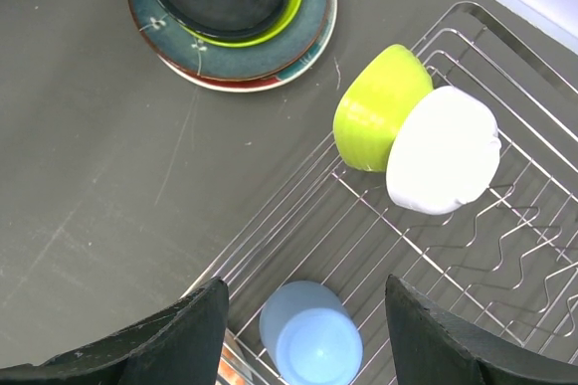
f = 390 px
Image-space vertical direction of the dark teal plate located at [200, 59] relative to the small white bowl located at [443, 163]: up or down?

up

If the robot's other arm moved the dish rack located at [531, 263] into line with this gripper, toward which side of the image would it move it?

left

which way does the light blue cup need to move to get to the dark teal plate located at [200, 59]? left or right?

left

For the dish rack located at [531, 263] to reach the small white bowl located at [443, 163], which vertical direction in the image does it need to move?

up

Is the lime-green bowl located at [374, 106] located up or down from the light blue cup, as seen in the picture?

up

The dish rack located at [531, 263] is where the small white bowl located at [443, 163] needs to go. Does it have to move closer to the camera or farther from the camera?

farther

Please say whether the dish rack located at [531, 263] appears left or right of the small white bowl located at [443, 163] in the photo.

right

